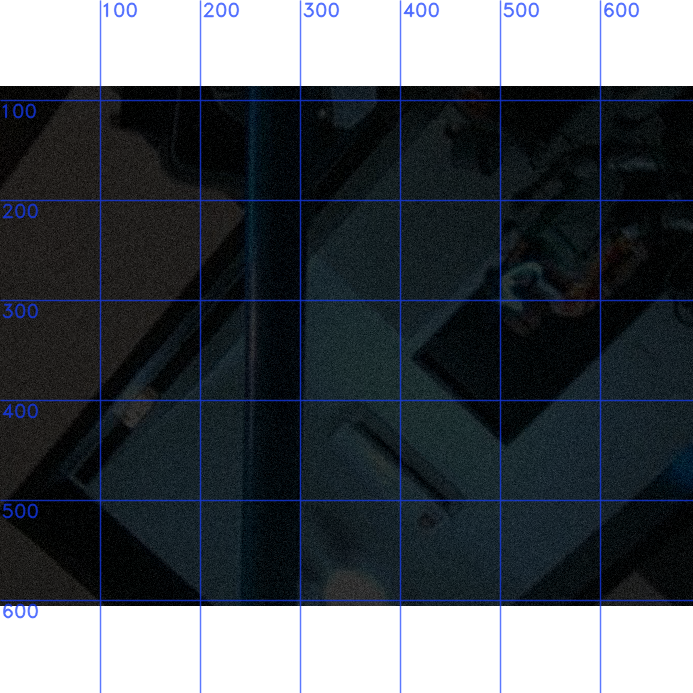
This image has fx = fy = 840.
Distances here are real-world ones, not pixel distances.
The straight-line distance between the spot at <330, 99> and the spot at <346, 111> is 0.2 cm.
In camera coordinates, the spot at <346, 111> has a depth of 9.4 cm.
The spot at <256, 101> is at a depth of 7.6 cm.
